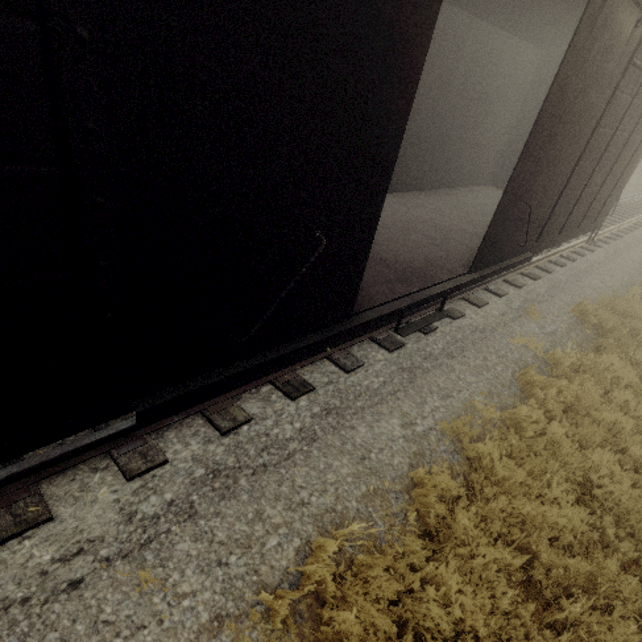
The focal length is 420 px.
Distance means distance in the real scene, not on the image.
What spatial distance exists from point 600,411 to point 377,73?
613 cm

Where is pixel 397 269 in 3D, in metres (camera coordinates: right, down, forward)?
(1.04, -0.67, 6.02)

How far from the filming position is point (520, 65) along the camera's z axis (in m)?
11.5

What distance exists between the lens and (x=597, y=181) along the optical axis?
9.23m

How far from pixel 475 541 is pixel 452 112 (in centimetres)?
943

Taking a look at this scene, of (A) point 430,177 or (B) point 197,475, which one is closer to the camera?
(B) point 197,475

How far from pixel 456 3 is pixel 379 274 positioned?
6.10 metres

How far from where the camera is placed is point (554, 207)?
786 centimetres

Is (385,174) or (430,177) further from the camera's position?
(430,177)

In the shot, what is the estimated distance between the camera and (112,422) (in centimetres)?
413

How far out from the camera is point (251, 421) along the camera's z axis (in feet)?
15.2

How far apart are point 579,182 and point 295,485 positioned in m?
7.67

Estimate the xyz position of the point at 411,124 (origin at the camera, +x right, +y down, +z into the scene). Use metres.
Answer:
(1.86, -4.04, 9.40)

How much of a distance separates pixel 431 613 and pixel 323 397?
256cm

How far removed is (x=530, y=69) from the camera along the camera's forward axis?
39.5 feet

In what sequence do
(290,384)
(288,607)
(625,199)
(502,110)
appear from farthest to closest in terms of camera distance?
1. (625,199)
2. (502,110)
3. (290,384)
4. (288,607)

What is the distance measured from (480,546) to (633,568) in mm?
1937

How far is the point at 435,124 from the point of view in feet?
33.0

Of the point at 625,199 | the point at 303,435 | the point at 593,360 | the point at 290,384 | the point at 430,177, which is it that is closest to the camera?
the point at 303,435

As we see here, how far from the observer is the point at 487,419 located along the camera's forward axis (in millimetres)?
6049

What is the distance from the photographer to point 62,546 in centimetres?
305

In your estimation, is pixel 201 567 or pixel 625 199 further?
pixel 625 199

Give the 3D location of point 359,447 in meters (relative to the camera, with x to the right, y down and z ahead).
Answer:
(0.44, 1.51, 4.85)
